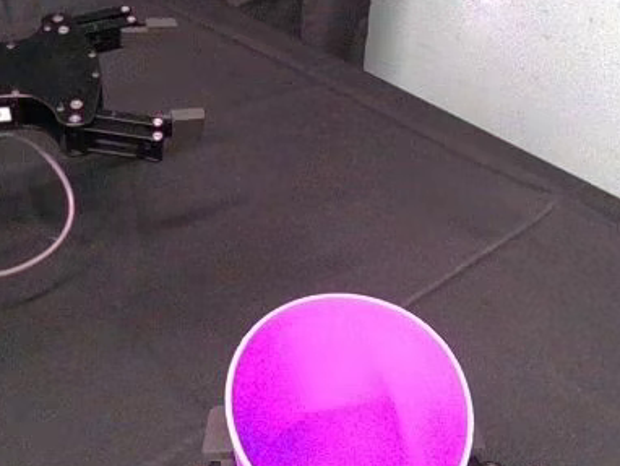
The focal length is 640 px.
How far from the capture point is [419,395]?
177mm

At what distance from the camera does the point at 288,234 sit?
43.8cm

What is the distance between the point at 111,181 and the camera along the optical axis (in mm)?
482

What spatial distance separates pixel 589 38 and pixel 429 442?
0.695 meters

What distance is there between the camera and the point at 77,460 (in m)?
0.297

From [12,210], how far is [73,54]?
0.494 feet

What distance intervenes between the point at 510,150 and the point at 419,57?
467 millimetres

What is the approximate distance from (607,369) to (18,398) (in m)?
0.315

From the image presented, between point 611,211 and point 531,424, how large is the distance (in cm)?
21.4

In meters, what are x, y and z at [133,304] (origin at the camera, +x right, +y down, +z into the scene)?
(-0.105, 0.043, 0.379)

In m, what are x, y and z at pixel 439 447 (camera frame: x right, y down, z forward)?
(0.034, 0.057, 0.171)

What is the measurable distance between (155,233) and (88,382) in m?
0.128

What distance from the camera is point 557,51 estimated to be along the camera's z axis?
77.7cm

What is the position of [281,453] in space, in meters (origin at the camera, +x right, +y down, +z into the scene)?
(-0.009, 0.068, 0.196)

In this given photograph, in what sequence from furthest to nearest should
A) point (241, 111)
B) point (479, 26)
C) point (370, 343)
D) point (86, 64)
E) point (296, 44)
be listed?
point (479, 26), point (296, 44), point (241, 111), point (86, 64), point (370, 343)

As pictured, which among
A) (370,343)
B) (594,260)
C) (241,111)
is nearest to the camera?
(370,343)

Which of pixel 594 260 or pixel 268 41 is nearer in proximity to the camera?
pixel 594 260

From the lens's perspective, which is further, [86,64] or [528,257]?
[528,257]

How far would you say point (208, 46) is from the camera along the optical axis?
2.278 ft

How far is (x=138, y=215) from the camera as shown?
450 millimetres

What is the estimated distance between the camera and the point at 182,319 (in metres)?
0.372

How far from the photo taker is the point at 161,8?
78.2 cm

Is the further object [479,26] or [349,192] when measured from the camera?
[479,26]
